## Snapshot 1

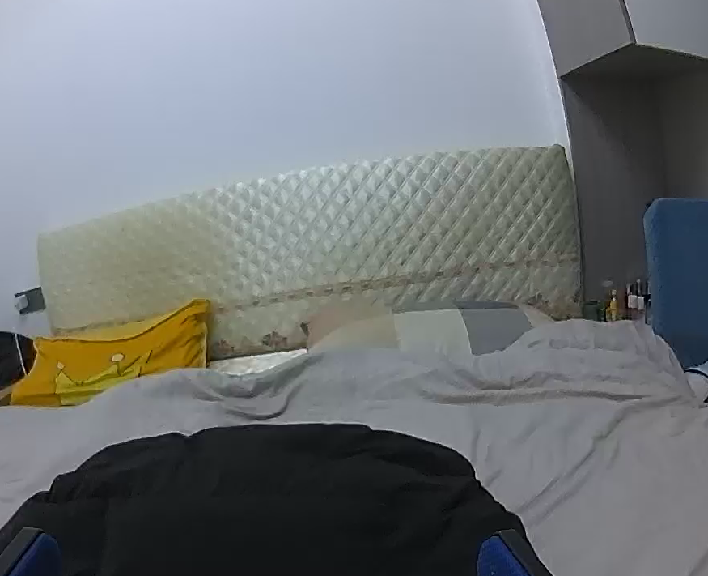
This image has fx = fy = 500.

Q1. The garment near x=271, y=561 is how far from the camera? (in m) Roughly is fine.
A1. Looks like 0.3 metres.

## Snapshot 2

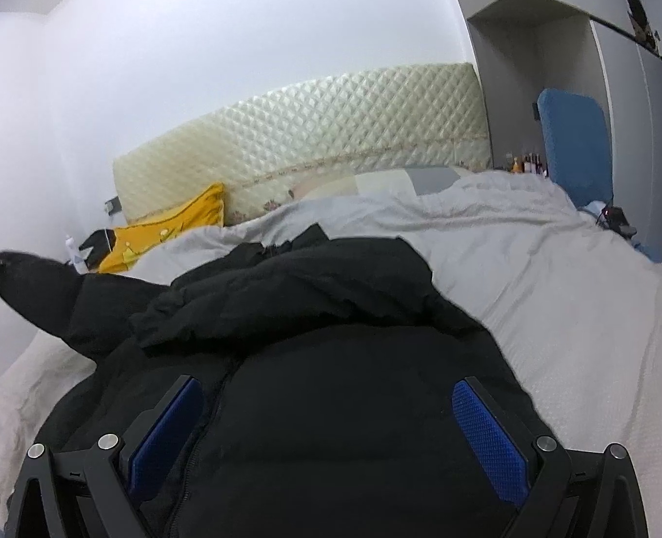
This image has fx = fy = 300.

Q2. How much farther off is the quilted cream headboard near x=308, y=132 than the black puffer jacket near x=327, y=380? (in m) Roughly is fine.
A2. 0.8 metres more distance.

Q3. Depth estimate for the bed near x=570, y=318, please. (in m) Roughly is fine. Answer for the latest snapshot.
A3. Maybe 0.3 metres.

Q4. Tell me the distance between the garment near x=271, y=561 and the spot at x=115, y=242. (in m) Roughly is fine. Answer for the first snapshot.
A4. Approximately 1.3 metres.

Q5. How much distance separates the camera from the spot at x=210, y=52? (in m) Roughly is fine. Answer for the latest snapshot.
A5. 1.0 metres, roughly.

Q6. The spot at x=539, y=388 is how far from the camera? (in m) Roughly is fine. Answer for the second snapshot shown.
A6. Estimated at 0.2 metres.

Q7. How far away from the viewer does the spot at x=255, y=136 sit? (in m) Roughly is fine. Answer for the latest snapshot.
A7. It's 1.1 metres away.

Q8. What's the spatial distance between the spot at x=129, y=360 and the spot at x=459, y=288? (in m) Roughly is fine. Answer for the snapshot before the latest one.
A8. Around 1.0 metres, point to point.

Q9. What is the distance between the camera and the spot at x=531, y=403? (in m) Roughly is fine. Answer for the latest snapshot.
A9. Roughly 0.2 metres.

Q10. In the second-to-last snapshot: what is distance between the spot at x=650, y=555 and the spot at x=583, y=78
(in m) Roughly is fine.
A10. approx 1.4 metres

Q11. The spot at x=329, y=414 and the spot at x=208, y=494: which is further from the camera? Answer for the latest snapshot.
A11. I think the spot at x=329, y=414.

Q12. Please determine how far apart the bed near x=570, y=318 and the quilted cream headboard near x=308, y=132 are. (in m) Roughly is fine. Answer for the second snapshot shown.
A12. Around 1.1 metres.

